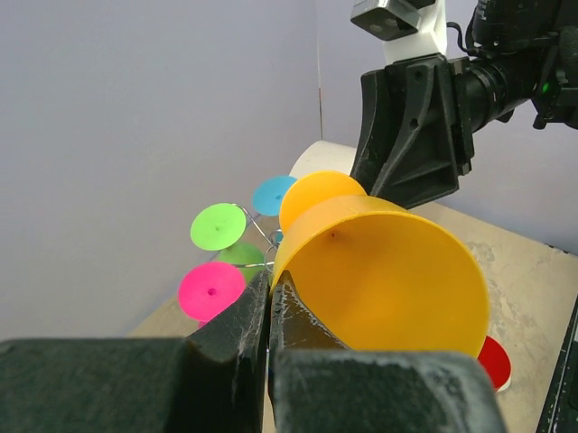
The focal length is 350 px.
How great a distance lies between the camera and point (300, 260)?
189mm

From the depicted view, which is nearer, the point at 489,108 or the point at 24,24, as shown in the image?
the point at 489,108

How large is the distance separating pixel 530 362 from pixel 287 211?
2.028 ft

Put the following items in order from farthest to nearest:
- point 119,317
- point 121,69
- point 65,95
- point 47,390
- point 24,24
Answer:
point 119,317, point 121,69, point 65,95, point 24,24, point 47,390

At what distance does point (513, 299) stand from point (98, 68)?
0.872m

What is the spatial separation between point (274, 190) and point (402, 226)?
0.361 meters

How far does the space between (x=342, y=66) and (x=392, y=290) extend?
0.851 m

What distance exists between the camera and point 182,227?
2.553ft

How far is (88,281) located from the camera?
64.3cm

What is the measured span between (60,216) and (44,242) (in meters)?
0.048

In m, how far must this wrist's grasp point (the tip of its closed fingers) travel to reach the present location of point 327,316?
0.054

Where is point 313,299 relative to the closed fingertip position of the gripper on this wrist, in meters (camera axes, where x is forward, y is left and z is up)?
(0.040, -0.019, -0.018)

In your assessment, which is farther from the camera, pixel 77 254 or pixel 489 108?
pixel 77 254

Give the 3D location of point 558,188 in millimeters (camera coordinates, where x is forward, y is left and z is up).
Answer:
(754, -575, 66)

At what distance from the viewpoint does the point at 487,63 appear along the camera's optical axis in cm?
28.2

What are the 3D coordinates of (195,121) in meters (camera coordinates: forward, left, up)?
(0.704, 0.197, 0.197)

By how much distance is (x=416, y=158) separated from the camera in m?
0.270

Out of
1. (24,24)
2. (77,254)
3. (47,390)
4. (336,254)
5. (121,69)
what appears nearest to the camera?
(47,390)

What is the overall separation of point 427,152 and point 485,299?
0.166 metres

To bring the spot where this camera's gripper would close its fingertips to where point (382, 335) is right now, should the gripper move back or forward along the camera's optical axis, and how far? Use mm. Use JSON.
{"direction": "forward", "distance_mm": 27}

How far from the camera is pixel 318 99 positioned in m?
1.012

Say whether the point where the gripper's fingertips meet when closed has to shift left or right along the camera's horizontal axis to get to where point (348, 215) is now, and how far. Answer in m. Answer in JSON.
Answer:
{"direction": "right", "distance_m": 0.028}

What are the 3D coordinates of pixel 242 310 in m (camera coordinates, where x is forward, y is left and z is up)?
(0.098, 0.014, -0.025)

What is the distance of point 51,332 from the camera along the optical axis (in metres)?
0.618

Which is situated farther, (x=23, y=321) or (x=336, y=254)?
(x=23, y=321)

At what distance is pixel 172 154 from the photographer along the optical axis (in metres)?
0.689

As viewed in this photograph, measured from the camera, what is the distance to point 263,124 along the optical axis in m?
0.866
